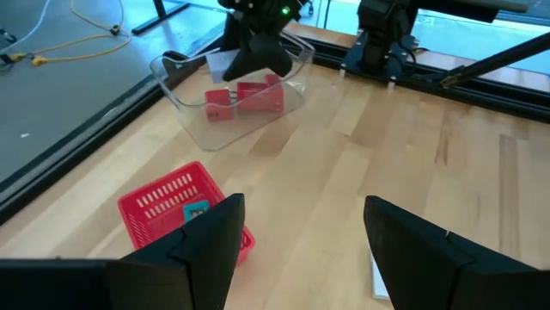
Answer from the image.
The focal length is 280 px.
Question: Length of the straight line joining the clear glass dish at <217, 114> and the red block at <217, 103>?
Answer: Roughly 25 millimetres

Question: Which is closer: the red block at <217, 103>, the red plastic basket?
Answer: The red plastic basket

